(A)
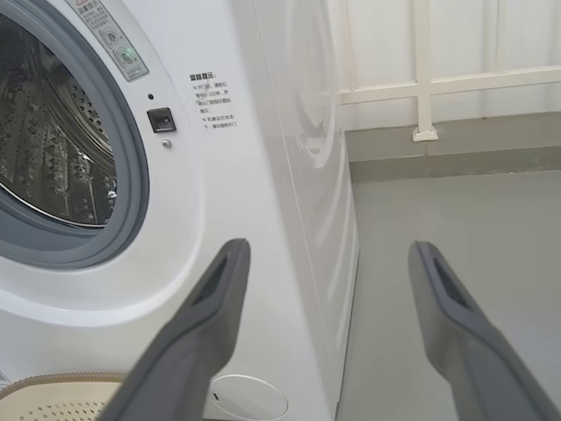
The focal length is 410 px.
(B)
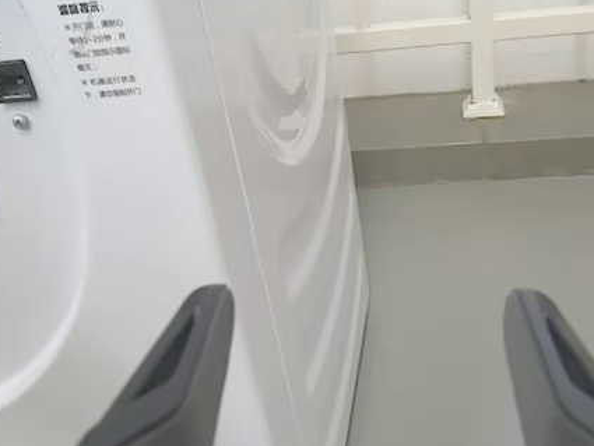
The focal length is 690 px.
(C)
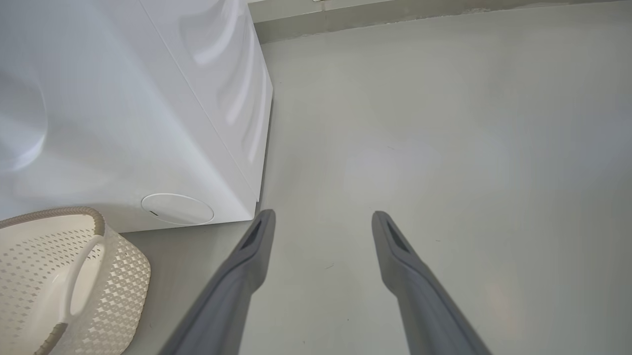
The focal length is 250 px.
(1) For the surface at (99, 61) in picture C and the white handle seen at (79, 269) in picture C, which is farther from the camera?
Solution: white handle seen at (79, 269) in picture C
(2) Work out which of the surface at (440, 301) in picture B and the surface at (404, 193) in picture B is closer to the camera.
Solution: surface at (440, 301) in picture B
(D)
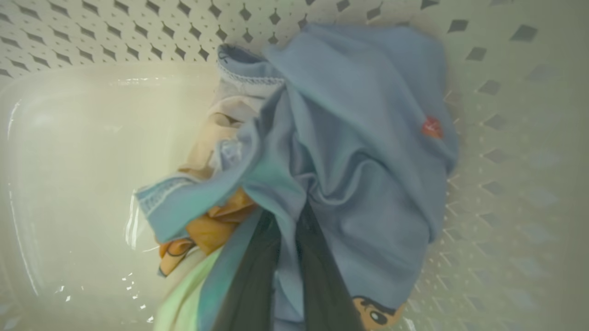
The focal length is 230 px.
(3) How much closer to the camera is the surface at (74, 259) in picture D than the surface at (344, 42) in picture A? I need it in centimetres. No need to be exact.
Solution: 90
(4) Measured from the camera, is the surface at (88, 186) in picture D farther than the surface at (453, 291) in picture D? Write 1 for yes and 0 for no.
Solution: 0
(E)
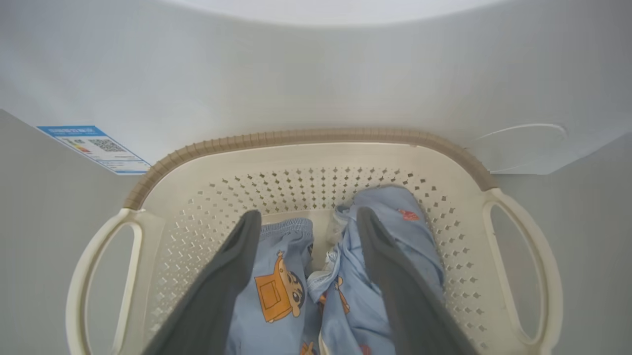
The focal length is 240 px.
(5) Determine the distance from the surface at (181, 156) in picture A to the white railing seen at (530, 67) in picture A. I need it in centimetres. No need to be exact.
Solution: 102
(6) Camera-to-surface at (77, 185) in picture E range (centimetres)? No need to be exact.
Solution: 34
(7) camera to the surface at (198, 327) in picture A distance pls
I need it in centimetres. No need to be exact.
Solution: 8
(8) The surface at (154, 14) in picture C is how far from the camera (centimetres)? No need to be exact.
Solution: 22
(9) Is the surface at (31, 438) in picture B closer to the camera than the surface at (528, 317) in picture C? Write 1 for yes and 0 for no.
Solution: 0
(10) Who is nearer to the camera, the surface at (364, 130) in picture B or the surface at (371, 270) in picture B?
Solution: surface at (371, 270) in picture B
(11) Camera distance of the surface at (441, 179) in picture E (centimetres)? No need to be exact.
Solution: 22
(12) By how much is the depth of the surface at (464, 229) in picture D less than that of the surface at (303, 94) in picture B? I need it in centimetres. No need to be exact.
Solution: 38
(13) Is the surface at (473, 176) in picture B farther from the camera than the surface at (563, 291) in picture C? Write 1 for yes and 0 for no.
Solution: 1
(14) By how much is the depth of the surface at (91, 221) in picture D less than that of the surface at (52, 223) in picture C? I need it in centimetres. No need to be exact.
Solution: 23
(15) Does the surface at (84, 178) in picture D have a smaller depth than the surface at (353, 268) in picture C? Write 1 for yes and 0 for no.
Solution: 1
